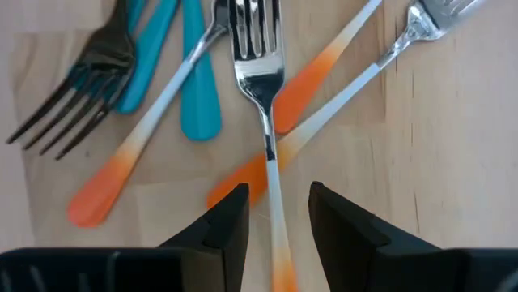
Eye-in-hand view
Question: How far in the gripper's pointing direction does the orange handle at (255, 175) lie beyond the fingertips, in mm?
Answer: 23 millimeters.

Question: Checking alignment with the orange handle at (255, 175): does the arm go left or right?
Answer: Left.

